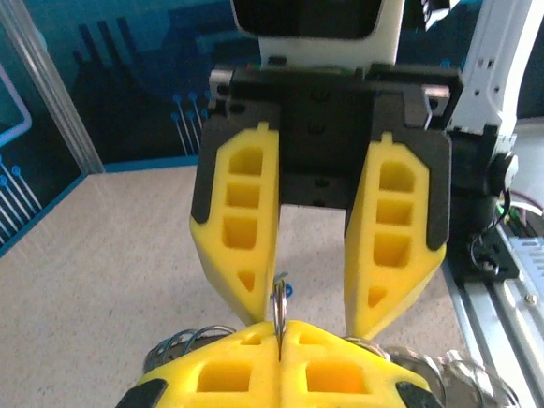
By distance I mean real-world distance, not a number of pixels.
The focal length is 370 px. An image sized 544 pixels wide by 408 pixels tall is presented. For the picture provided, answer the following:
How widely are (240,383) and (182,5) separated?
74.5 cm

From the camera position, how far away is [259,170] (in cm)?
12.5

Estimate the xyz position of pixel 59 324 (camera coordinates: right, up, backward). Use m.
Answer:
(-0.278, -0.157, -0.472)

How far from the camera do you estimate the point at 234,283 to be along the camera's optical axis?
0.347 ft

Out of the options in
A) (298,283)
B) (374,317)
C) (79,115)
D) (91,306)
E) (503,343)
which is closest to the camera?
(374,317)

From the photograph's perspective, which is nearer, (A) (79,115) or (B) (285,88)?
(B) (285,88)

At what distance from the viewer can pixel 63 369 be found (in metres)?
0.41

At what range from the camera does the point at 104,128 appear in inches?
33.55

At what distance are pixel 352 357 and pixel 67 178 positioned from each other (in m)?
0.92

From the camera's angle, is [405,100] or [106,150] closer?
[405,100]

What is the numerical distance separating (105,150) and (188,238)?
1.480 ft

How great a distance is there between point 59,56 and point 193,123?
30.4 centimetres

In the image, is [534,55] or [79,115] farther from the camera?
[79,115]

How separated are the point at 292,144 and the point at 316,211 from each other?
43.6cm

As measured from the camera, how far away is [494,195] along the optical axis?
41.1 cm

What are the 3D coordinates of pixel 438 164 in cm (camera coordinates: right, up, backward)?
(5.2, 1.2, -11.3)

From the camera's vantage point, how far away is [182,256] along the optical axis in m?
0.54

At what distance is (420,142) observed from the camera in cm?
11.6

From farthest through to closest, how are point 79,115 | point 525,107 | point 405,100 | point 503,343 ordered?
point 79,115, point 525,107, point 503,343, point 405,100

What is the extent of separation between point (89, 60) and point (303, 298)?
26.43 inches

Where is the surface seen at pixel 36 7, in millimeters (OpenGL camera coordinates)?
(-460, 382, -712)

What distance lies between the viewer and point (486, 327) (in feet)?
1.19

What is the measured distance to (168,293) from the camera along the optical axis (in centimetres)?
48.4
